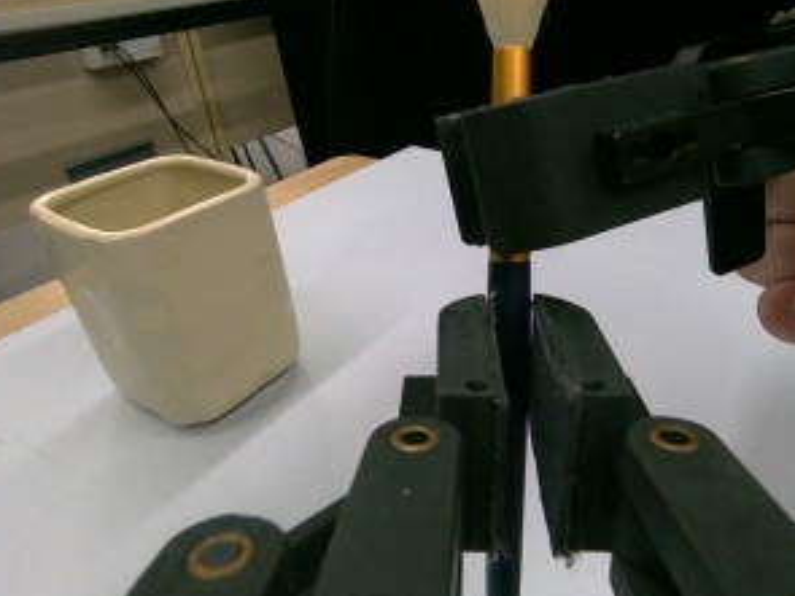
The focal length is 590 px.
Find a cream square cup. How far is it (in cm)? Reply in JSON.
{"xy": [154, 230], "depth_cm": 22.9}
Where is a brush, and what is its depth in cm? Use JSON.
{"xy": [507, 281], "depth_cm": 9.2}
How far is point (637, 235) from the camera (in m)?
0.429
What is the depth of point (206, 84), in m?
1.466
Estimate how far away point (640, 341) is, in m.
0.327
